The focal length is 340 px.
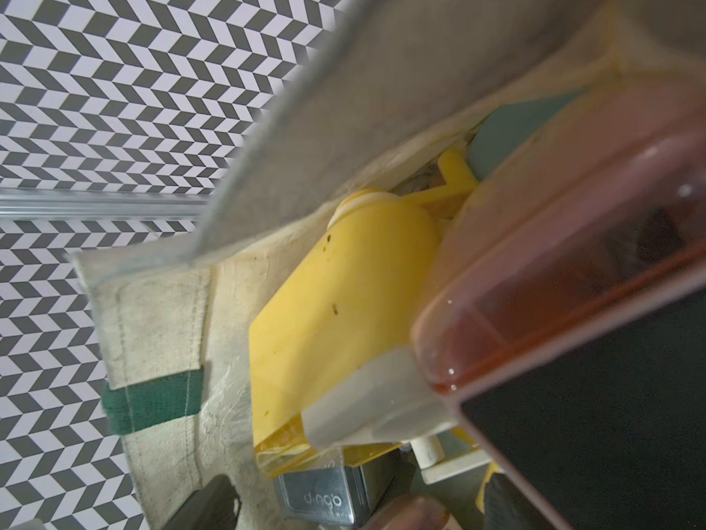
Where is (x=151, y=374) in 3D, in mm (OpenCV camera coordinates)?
(-79, 40, 126)

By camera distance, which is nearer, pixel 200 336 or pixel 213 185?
pixel 200 336

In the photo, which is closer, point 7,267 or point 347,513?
point 347,513

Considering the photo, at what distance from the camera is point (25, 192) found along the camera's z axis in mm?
493

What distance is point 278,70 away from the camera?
511mm

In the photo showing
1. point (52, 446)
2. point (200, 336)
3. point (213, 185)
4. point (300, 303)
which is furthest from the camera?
point (213, 185)

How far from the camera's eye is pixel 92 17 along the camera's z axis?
0.367m

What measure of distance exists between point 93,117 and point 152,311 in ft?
1.625

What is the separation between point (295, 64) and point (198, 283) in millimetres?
487

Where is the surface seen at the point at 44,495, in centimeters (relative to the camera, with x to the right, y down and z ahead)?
(-40.3, 28.0, 40.5)

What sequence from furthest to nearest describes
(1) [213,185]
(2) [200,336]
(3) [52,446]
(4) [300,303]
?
(1) [213,185]
(3) [52,446]
(2) [200,336]
(4) [300,303]

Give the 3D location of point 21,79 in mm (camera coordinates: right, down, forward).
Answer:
(-389, -202, 382)

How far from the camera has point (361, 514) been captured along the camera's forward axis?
148mm

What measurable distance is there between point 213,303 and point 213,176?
59.0 centimetres

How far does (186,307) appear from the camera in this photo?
11.7 cm

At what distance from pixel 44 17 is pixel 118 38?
0.067 m

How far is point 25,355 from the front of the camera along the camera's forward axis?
0.453m

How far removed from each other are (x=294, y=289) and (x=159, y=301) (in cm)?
4.6

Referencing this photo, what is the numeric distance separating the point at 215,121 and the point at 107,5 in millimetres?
190

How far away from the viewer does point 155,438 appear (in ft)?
0.498

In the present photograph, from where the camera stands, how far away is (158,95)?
0.466 m

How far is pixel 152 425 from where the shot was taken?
0.143 metres

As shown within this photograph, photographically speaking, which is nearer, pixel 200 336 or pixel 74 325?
pixel 200 336
